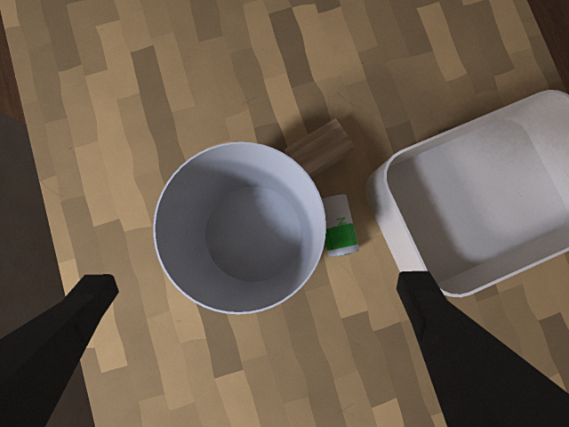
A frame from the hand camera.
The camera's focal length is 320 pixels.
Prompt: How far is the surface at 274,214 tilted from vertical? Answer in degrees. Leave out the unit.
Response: 90

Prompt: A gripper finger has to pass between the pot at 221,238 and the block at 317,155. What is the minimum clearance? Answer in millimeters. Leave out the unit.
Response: 18

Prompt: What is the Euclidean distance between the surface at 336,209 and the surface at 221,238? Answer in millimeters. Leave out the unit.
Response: 129

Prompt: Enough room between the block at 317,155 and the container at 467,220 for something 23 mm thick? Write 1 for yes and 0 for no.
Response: 1

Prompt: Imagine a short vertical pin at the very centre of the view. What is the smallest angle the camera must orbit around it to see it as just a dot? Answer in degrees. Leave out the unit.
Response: 7

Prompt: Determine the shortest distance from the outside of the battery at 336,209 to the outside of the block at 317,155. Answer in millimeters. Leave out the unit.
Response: 27

